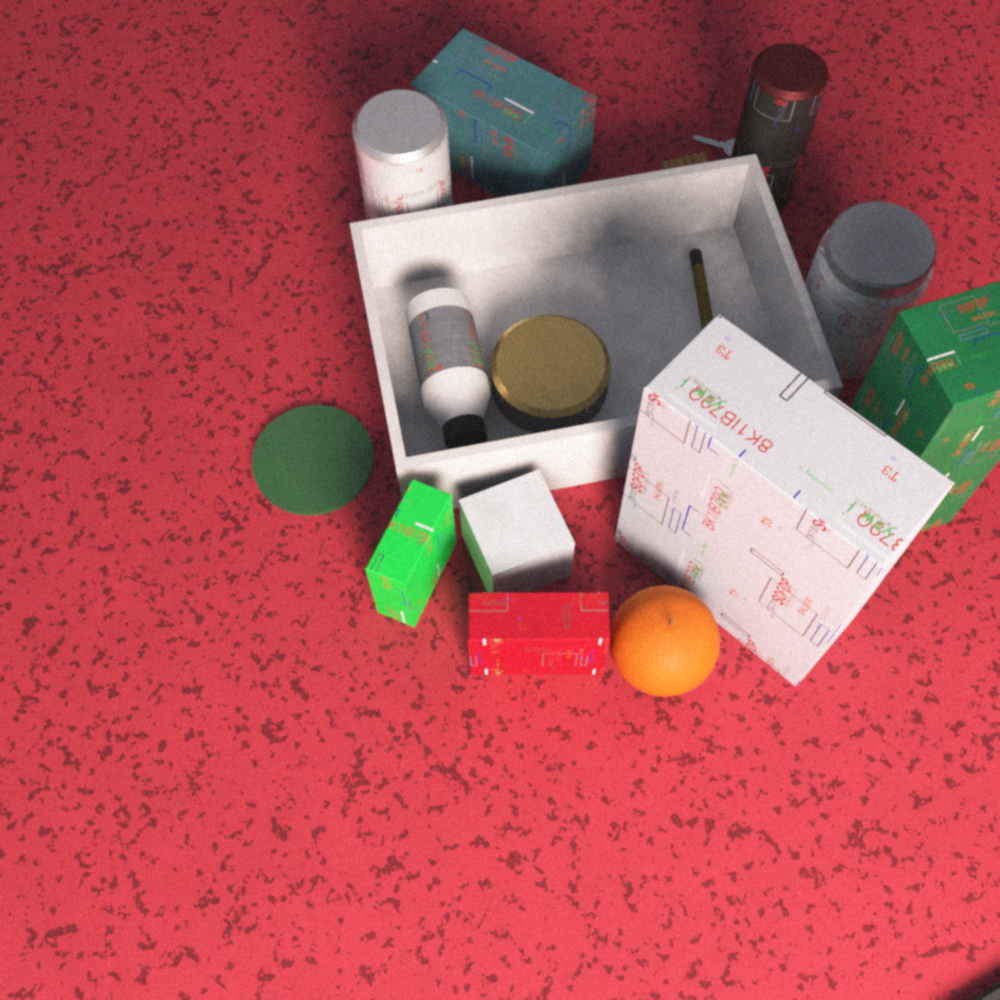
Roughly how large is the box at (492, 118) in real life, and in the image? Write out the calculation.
Real size ≈ 15.1 cm
Edge pixels: (415, 78), (587, 167)
Apparent size = sqrt((587 - 415)^2 + (167 - 78)^2) = 194 px
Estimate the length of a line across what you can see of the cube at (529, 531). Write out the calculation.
Real size ≈ 6.5 cm
Edge pixels: (471, 555), (562, 518)
Apparent size = sqrt((562 - 471)^2 + (555 - 518)^2) = 98 px
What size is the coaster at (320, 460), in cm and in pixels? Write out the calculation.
Real size ≈ 8.6 cm
Edge pixels: (252, 460), (373, 460)
Apparent size = 373 - 252 = 121 px
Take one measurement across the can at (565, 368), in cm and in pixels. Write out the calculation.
Real size ≈ 8.5 cm
Edge pixels: (491, 382), (609, 361)
Apparent size = sqrt((609 - 491)^2 + (382 - 361)^2) = 120 px
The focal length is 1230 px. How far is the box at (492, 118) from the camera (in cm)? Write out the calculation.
Distance = focal length * real size / apparent size = 1230 * 15.1 / 194 = 95.7 cm
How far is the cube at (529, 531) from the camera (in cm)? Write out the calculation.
Distance = focal length * real size / apparent size = 1230 * 6.5 / 98 = 81.6 cm
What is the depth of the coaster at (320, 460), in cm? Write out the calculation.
Distance = focal length * real size / apparent size = 1230 * 8.6 / 121 = 87.4 cm
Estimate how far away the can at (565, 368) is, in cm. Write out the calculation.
Distance = focal length * real size / apparent size = 1230 * 8.5 / 120 = 87.1 cm
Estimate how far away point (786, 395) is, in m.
0.660
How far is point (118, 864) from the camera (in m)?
0.763
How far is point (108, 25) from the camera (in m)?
1.060
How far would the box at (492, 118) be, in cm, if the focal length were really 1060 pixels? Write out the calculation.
Distance = focal length * real size / apparent size = 1060 * 15.1 / 194 = 82.5 cm
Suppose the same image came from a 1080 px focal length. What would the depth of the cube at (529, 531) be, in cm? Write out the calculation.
Distance = focal length * real size / apparent size = 1080 * 6.5 / 98 = 71.6 cm
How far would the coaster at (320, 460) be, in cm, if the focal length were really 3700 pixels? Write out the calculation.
Distance = focal length * real size / apparent size = 3700 * 8.6 / 121 = 263.0 cm
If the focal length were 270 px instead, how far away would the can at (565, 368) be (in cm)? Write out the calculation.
Distance = focal length * real size / apparent size = 270 * 8.5 / 120 = 19.1 cm
